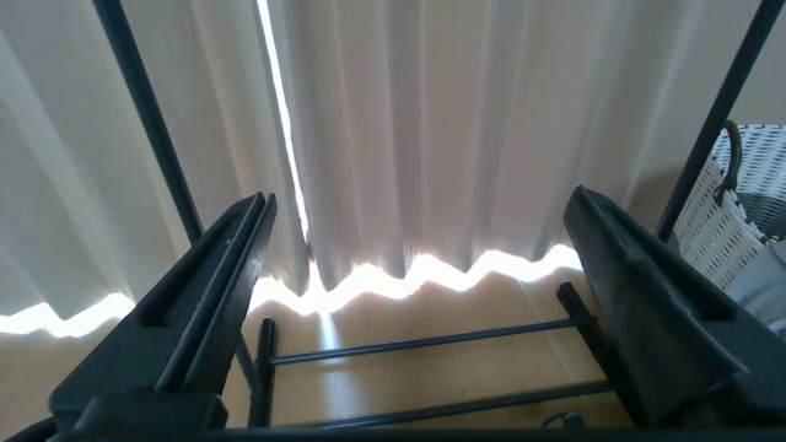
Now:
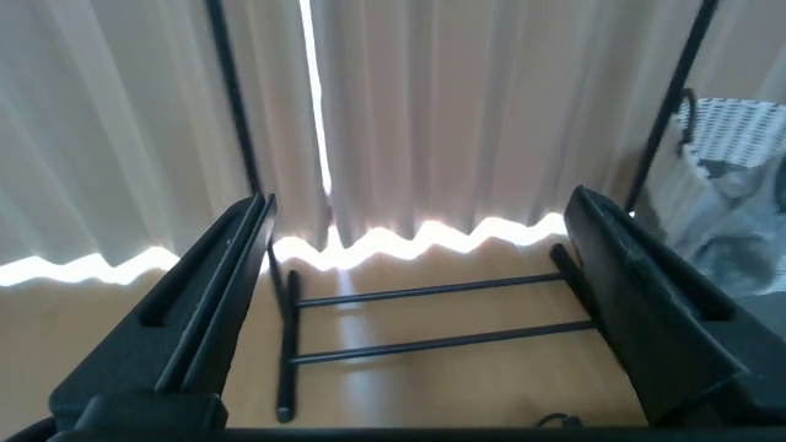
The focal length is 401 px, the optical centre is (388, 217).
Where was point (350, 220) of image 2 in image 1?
[332, 257]
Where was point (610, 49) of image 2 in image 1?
[629, 62]
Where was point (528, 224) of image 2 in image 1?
[533, 258]
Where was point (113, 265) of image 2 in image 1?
[64, 318]
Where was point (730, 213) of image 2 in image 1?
out of view
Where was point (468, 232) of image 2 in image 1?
[465, 269]
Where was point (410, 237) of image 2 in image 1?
[401, 275]
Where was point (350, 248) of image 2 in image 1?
[333, 290]
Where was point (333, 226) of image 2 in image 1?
[313, 265]
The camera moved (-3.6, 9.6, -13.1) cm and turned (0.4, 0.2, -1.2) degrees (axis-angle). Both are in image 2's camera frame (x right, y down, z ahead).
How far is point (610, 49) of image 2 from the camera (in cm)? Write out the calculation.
Match in image 1: (629, 62)
Lens distortion: small
Corrected for the turn = (629, 62) rotated by (-0.4, -0.2, 1.2) degrees = (630, 71)
Parallax in y = 71 - 49 = 22 px
Pixels from centre = 71 - 217 = -146 px
Depth = (focal length * move down - pixels from centre * move ahead) / parallax = (401 * 9.6 - (-146) * (-13.1)) / 22 = (3849.6 - 1912.6) / 22 = 1937 / 22 = 88.0 cm
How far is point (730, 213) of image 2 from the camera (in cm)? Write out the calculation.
Match in image 1: out of view, so can't triangulate
Depth by eye ≈ 50.8 cm
